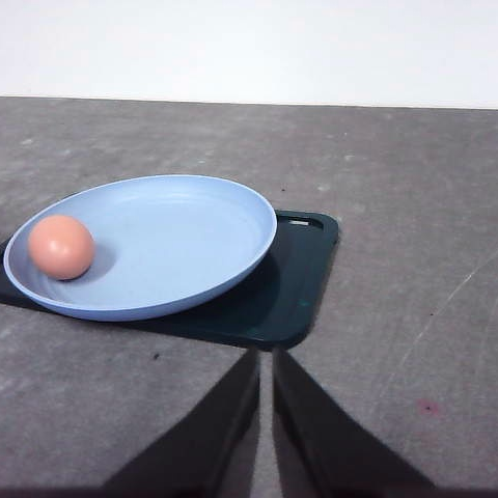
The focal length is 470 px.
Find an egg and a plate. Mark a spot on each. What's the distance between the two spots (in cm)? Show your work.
Egg: pixel (60, 243), depth: about 32.2 cm
Plate: pixel (180, 238), depth: about 38.5 cm
Difference across the image: about 7.0 cm
Depth difference = 38.5 - 32.2 = 6.3 cm
Total distance = sqrt(difference across the image^2 + depth difference^2) = sqrt(7.0^2 + 6.3^2) = 9.4 cm
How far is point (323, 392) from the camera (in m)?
0.097
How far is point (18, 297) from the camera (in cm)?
33.1
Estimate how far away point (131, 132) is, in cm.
63.5
